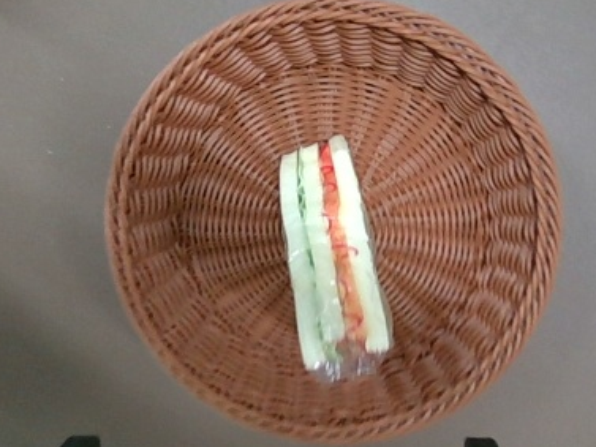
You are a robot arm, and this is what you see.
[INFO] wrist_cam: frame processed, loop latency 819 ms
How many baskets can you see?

You can see one basket.

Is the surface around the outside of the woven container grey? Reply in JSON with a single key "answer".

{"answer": "yes"}

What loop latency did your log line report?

The log line reported a loop latency of 819 ms.

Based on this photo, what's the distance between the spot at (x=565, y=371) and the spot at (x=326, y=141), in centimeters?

~25.1 centimeters

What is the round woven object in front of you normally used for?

It is normally used for holding or carrying things.

